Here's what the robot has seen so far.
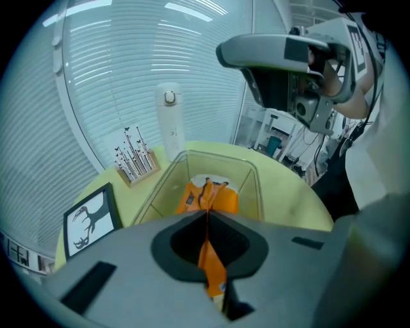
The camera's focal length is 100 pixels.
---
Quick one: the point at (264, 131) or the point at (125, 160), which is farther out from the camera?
It would be the point at (264, 131).
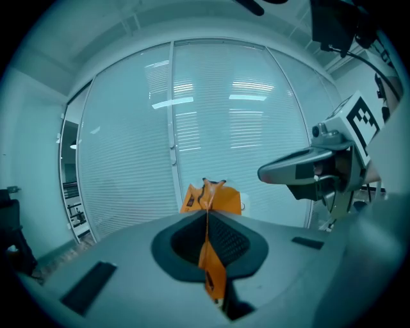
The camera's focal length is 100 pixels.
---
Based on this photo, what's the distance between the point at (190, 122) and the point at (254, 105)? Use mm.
Somewhere around 455 millimeters.
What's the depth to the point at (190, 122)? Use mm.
Close to 549 millimeters.
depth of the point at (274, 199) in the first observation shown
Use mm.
213 millimeters, roughly.
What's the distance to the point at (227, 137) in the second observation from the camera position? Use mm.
Close to 561 millimeters.
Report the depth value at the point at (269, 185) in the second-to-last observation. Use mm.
Depth: 245 millimeters.
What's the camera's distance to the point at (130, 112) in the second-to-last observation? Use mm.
Roughly 303 millimeters.
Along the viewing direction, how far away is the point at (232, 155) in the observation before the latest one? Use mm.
The camera is 340 millimeters from the point at (232, 155) in the observation before the latest one.
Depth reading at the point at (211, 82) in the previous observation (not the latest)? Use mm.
I'd say 489 millimeters.
